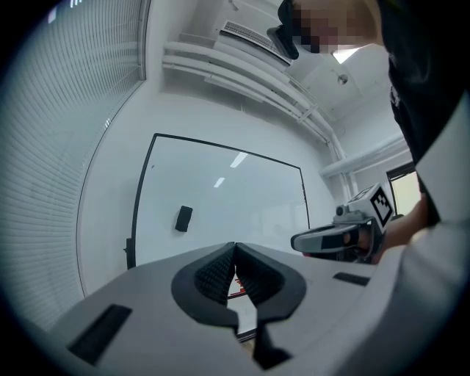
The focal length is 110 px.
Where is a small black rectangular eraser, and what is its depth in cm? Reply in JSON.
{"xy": [184, 217], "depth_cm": 47.8}
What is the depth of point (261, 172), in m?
0.783
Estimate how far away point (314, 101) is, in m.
1.421
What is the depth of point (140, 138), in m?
0.753
